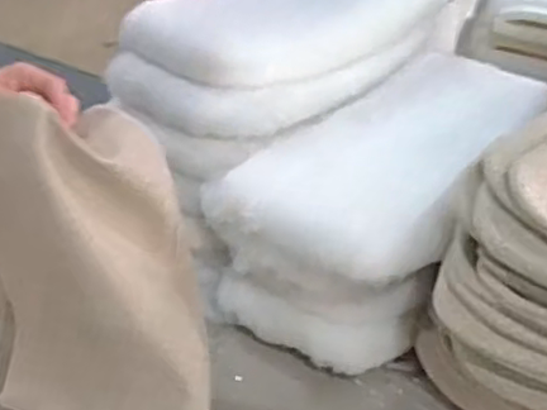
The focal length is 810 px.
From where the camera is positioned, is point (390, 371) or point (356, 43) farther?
point (356, 43)

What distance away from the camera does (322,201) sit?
77.7 cm

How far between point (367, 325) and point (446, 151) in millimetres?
209

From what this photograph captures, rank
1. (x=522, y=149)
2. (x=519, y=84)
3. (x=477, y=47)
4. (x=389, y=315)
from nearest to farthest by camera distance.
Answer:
(x=522, y=149) → (x=389, y=315) → (x=519, y=84) → (x=477, y=47)

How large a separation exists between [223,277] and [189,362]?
0.565 feet

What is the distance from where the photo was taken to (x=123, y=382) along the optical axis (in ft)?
2.641

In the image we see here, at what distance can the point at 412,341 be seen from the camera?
911 millimetres

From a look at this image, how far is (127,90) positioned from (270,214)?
0.891 ft

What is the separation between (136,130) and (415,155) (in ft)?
1.014

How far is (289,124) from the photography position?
934 mm

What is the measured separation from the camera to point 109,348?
2.623ft

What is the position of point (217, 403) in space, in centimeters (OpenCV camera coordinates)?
(-6.4, 22.3, 90.9)

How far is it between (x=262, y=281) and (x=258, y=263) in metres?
0.040

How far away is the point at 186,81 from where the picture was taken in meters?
0.936

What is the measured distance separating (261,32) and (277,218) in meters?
0.267

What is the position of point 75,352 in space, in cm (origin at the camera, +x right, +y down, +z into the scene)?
(-19.7, 14.7, 80.1)

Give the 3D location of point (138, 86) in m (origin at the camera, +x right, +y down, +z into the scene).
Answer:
(-0.158, -0.139, 0.951)

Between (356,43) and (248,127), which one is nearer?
(248,127)

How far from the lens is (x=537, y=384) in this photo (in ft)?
2.307

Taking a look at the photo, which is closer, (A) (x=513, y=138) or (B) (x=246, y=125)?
(A) (x=513, y=138)

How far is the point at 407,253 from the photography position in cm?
76.6

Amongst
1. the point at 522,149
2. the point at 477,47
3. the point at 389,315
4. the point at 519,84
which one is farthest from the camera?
the point at 477,47

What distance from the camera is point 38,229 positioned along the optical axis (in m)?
0.775
